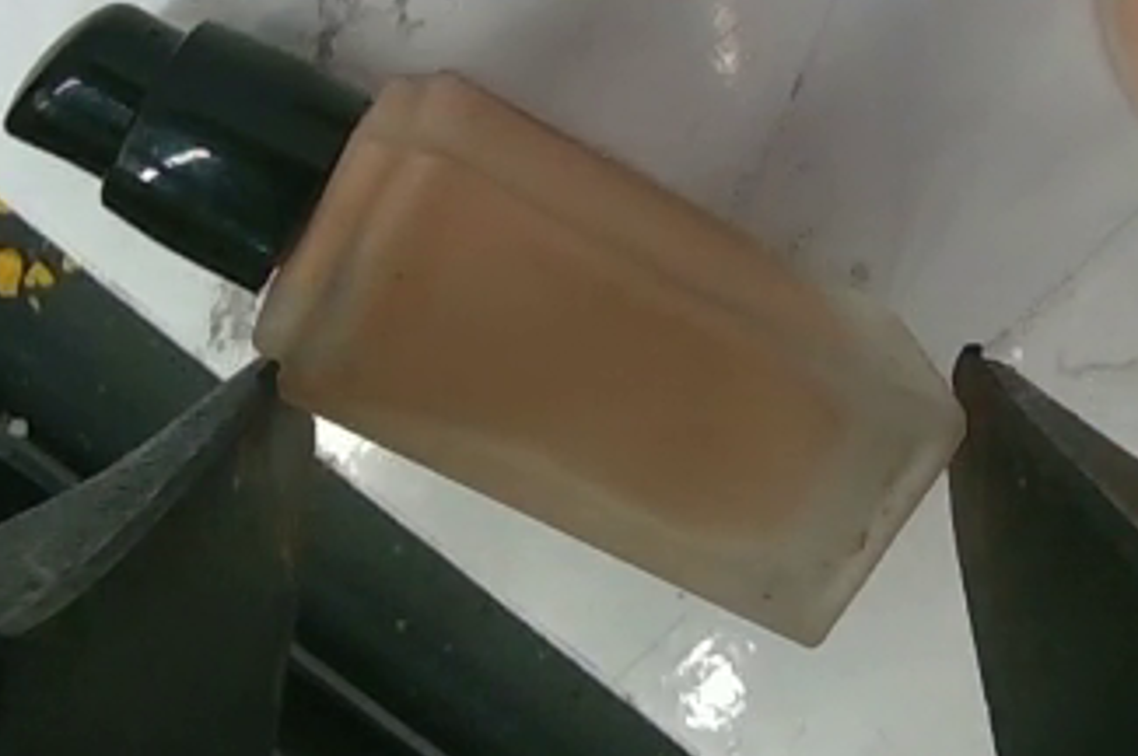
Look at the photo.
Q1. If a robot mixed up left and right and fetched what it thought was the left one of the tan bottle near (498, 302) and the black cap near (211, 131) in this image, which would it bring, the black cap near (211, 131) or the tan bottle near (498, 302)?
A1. the tan bottle

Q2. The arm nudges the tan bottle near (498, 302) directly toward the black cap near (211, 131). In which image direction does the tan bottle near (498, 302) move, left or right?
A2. left

